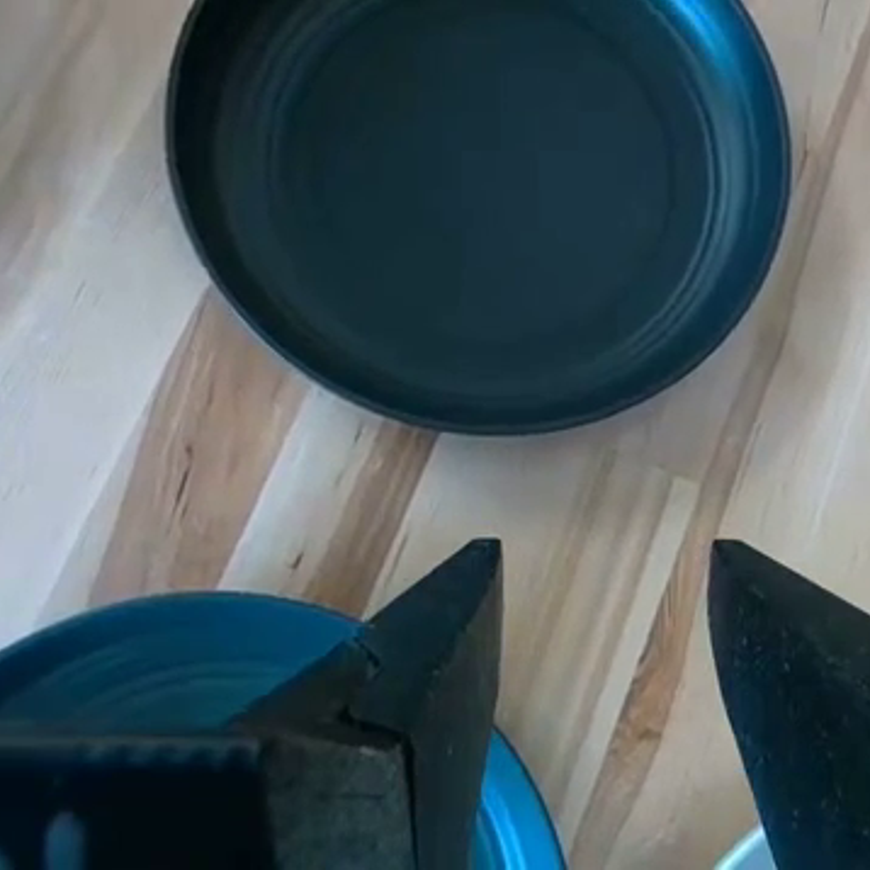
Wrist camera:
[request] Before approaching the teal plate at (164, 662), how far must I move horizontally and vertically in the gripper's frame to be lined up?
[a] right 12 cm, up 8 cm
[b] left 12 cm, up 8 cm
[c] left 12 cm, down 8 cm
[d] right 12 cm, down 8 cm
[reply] c
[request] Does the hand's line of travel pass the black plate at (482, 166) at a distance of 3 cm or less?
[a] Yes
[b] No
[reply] b
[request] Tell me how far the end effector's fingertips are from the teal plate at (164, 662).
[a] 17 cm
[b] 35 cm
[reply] a
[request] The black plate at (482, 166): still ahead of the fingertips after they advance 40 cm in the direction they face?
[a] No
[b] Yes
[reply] a
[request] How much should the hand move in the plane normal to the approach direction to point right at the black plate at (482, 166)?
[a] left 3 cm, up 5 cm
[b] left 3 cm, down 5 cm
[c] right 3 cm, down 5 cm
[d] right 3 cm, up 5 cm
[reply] a
